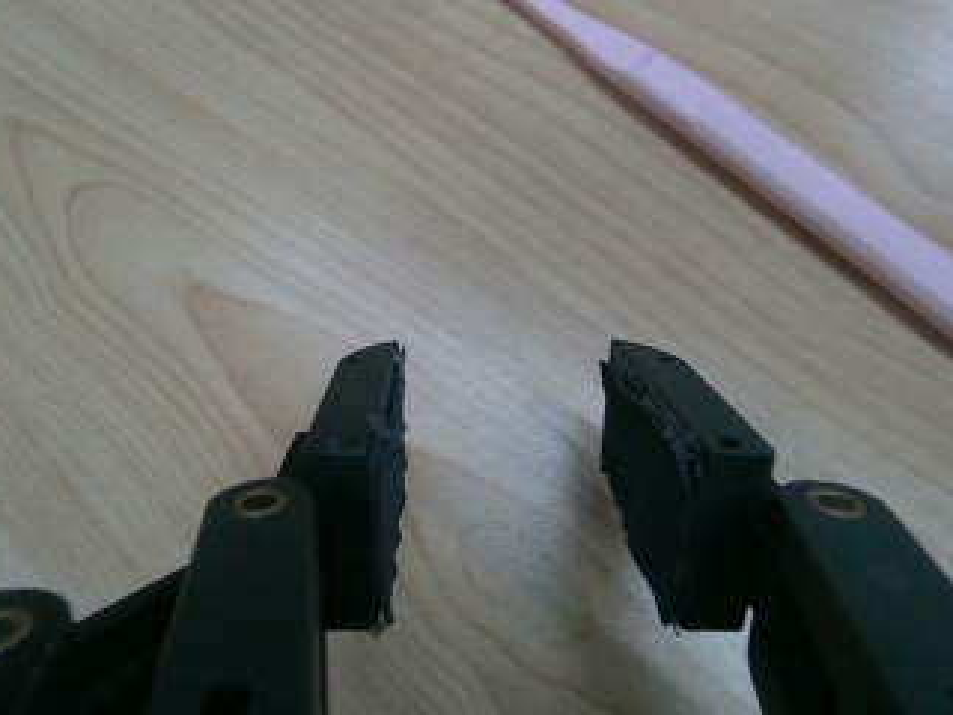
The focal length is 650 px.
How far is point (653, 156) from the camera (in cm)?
14.7
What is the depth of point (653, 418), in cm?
7.9
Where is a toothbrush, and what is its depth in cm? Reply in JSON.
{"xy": [832, 210], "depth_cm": 13.4}
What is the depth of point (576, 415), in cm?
12.3
